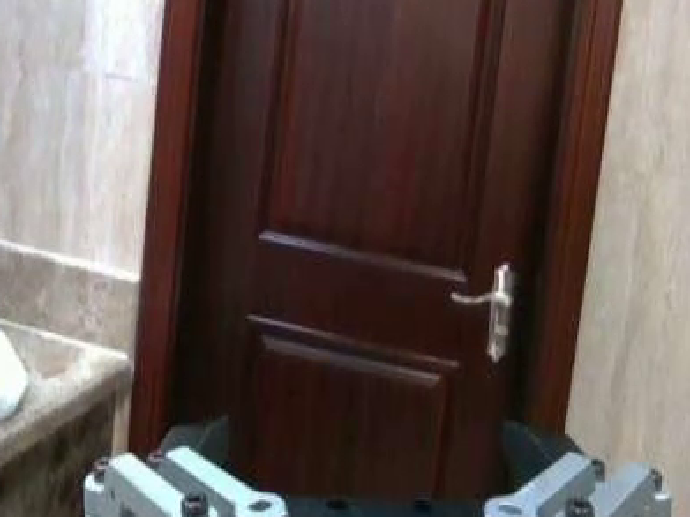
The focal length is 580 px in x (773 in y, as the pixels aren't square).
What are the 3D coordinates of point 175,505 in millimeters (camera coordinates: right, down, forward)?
(-38, 41, 130)

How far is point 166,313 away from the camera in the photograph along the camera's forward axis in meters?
1.098

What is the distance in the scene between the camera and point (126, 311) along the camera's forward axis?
1119 millimetres

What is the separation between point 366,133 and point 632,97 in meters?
0.472

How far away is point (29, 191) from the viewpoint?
45.40 inches

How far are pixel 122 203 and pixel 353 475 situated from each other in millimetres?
616

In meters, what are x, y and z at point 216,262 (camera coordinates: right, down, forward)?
(-0.266, 0.004, 1.190)

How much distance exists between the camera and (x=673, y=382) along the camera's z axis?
101.6cm

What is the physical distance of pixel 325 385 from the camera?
118.1 cm

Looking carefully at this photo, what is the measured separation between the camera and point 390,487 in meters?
1.178

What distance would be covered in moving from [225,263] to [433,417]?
0.480m

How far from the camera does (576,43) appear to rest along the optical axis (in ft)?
3.308

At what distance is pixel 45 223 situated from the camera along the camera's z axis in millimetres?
1152

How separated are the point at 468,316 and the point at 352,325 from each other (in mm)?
229

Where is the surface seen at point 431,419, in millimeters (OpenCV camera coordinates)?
(171, 238, 1157)

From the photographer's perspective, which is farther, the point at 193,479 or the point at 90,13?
the point at 90,13

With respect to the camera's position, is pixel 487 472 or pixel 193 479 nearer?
pixel 193 479

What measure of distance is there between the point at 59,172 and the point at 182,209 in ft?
0.901

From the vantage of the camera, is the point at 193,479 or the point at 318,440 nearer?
the point at 193,479

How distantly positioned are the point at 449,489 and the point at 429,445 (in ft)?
0.251

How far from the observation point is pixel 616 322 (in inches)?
40.03
